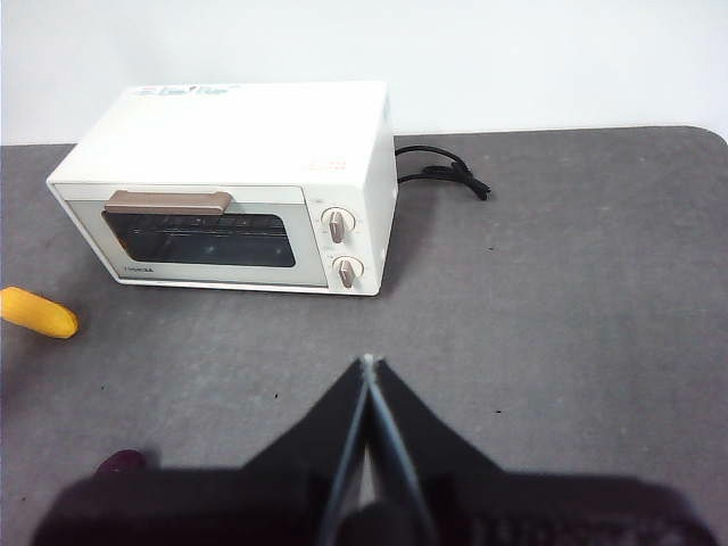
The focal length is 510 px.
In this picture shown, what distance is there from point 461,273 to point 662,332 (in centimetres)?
24.4

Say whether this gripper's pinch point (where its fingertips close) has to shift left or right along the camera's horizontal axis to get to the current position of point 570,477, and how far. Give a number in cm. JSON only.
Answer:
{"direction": "right", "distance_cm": 2.2}

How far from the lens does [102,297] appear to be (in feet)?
2.33

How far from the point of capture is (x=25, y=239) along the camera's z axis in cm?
80.7

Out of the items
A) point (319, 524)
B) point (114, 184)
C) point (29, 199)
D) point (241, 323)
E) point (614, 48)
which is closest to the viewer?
point (319, 524)

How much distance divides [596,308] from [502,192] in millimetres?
243

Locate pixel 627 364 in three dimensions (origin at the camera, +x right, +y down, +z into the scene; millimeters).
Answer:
(283, 104, 574)

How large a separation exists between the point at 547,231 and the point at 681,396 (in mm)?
272

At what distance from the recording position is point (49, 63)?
864 mm

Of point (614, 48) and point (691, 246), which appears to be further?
point (614, 48)

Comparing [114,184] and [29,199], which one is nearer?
[114,184]

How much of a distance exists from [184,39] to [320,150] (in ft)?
1.42

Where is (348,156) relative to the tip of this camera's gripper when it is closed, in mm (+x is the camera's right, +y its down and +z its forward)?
(-25, -147, 403)

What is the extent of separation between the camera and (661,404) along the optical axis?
0.54 m

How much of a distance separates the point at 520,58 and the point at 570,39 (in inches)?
2.93

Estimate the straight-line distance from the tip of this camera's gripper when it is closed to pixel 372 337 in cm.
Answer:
49.8

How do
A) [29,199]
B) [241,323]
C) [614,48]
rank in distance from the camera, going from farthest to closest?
[29,199] > [614,48] > [241,323]

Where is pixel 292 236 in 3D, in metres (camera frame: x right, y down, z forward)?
(-0.090, -0.040, 0.578)

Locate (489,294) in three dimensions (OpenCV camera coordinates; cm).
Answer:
(14.9, 2.9, 65.7)

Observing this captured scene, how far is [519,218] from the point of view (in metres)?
0.74

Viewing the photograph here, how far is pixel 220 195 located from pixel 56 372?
1.054 feet

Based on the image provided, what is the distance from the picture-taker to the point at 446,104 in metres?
0.87

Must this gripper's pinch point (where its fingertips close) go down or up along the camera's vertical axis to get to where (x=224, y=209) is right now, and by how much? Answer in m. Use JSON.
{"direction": "up", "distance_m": 0.090}

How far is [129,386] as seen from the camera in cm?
61.0

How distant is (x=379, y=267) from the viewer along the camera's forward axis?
628mm

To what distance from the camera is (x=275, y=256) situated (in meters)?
0.62

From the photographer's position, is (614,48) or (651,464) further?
(614,48)
